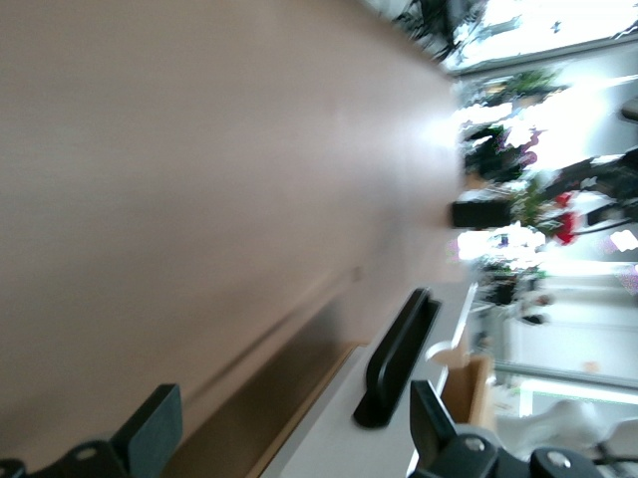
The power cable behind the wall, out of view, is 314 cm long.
Query: Along the viewing direction, how far away is the handle at (x=400, y=353)? Tell me briefly.
Result: About 37.3cm from the camera.
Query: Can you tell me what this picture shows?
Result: A sideways view of a smooth brownish surface and a white-fronted drawer, with dark gripper fingers close to the camera and blurry plants and flowers in the background.
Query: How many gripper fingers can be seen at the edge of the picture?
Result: Two gripper fingers can be seen.
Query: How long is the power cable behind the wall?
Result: The power cable is 314 cm long.
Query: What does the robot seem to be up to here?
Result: It seems to be opening or closing a drawer.
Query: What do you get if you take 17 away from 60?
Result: 43
